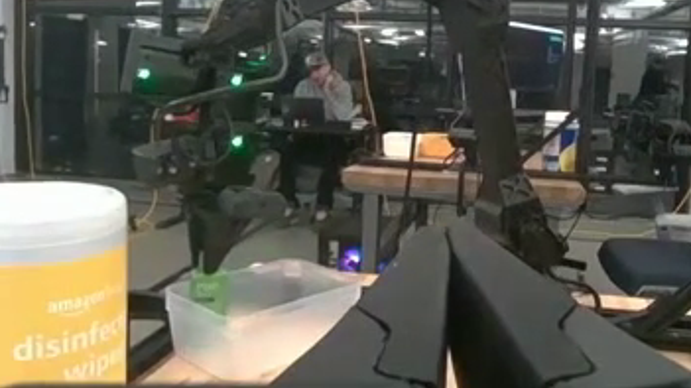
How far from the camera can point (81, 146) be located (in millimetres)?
5401

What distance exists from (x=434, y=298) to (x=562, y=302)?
0.015 m

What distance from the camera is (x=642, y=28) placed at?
4478mm

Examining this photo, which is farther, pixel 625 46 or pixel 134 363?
pixel 625 46

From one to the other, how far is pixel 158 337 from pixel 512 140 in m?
0.436

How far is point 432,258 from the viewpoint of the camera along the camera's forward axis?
3.56 inches

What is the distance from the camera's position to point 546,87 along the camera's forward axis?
3132 mm

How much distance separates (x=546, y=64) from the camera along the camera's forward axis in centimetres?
317.1

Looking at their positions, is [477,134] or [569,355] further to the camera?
[477,134]

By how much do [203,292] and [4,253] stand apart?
34.7 centimetres

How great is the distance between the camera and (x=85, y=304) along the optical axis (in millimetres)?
363

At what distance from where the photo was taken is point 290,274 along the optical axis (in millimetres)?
799

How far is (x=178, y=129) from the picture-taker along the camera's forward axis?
614mm

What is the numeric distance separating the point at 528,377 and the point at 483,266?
24 millimetres

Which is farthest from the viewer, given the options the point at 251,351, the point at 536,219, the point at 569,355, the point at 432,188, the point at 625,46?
the point at 625,46

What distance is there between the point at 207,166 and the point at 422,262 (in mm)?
550

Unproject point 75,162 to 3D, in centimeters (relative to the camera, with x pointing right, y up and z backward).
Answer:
(-221.4, 27.1, -542.5)

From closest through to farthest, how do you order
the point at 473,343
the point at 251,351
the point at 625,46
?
the point at 473,343 → the point at 251,351 → the point at 625,46

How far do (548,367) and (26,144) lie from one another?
6.062 m

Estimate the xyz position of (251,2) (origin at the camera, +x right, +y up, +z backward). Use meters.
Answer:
(-0.089, 0.181, -0.599)

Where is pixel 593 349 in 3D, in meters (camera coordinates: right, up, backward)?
(0.025, -0.016, -0.064)

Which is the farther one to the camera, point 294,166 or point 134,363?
point 294,166

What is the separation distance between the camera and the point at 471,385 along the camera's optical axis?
0.289 ft
